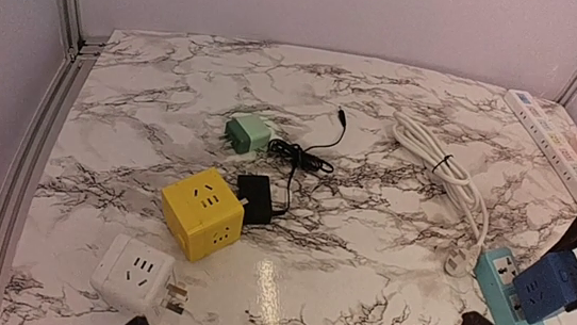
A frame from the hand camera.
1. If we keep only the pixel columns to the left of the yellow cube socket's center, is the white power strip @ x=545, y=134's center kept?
No.
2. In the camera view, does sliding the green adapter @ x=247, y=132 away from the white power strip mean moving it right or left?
Left.
